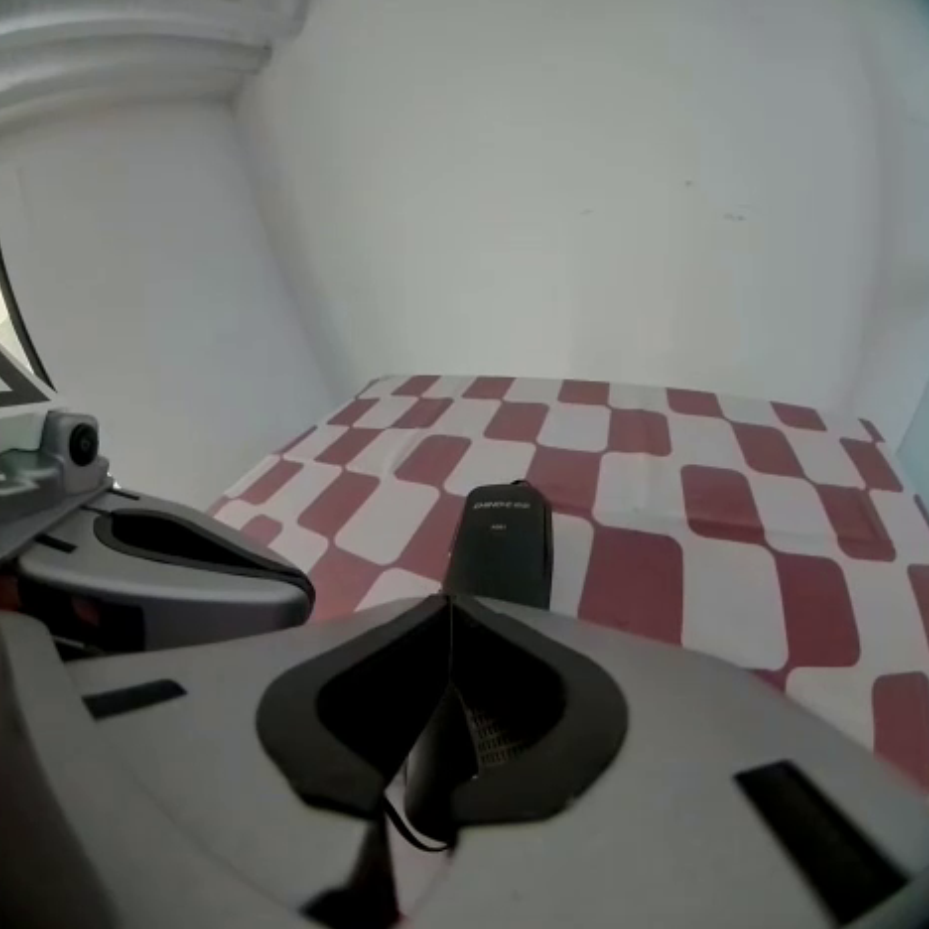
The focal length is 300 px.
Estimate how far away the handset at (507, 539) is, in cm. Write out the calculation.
True size ≈ 5.4 cm
Opposite edges: (455, 532), (553, 547)
Size in the image = √((553 − 455)² + (547 − 532)²) = 99 px
Distance = focal length × true size ÷ size in the image = 300 × 5.4 ÷ 99 = 16.4 cm
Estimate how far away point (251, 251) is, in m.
1.03
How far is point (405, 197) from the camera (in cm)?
78.9
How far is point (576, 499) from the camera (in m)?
0.24
